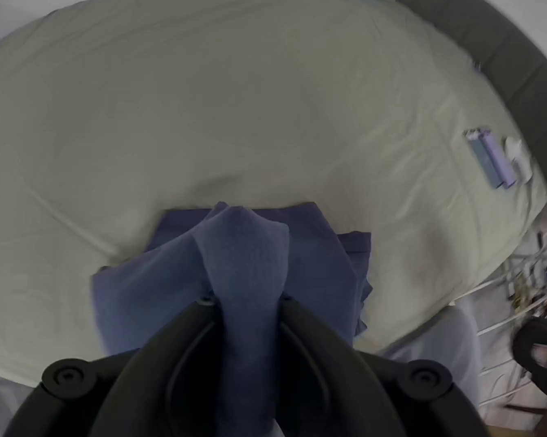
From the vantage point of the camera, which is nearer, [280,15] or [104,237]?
[104,237]

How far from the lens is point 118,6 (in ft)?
1.067

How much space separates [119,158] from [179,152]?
0.073 meters

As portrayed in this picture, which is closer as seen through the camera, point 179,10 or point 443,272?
point 443,272

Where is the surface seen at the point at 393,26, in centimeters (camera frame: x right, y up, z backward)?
(29.9, 42.9, -36.7)

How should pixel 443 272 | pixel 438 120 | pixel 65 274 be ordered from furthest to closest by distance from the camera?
pixel 438 120, pixel 443 272, pixel 65 274

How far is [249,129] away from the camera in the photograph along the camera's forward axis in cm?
24.0

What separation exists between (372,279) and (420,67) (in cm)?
41.1

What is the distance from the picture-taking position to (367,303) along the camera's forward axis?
208 mm

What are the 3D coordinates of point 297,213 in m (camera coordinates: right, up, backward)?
(0.022, 0.005, -0.213)

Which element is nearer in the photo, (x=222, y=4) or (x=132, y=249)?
(x=132, y=249)

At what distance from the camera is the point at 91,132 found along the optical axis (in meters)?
0.216

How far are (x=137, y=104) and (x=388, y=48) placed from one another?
453 mm

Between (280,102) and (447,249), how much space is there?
10.80 inches

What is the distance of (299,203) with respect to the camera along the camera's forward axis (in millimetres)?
224

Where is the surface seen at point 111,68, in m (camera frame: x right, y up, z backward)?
(-0.253, 0.230, -0.249)

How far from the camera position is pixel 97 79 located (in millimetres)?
241

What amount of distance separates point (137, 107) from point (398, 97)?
37.7cm

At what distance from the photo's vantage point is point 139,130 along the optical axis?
0.737ft

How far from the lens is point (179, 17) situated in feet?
0.985

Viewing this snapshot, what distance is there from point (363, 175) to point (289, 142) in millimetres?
90

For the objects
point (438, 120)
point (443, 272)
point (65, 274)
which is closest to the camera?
point (65, 274)

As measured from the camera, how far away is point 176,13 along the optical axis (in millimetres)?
305
